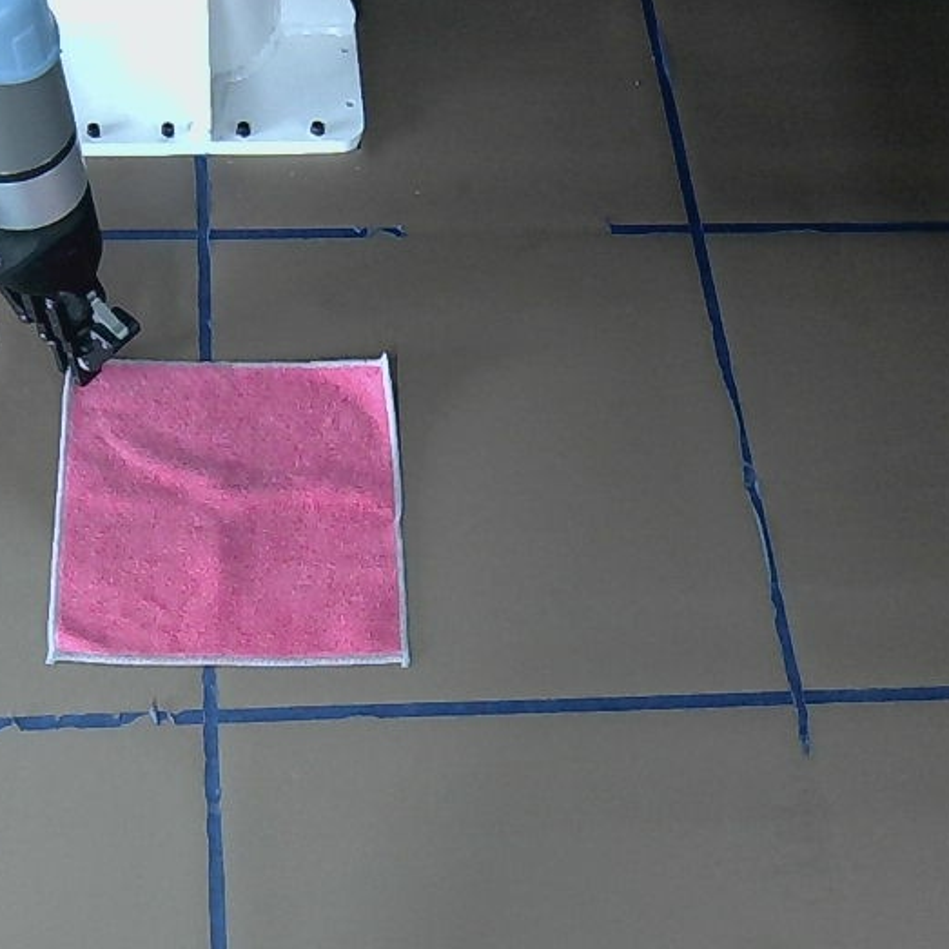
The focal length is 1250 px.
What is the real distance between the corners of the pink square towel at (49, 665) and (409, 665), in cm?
24.3
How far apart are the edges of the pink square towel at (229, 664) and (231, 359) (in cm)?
24.0
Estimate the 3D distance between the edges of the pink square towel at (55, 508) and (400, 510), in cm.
24.6
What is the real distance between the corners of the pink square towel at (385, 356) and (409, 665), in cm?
24.0
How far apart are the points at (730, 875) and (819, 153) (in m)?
0.628
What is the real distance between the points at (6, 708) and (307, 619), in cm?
21.1
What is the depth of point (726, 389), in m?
0.963
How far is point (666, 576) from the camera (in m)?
0.891
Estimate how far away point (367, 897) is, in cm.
78.9
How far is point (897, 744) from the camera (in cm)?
84.8
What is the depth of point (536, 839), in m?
0.811
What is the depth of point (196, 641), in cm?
85.2
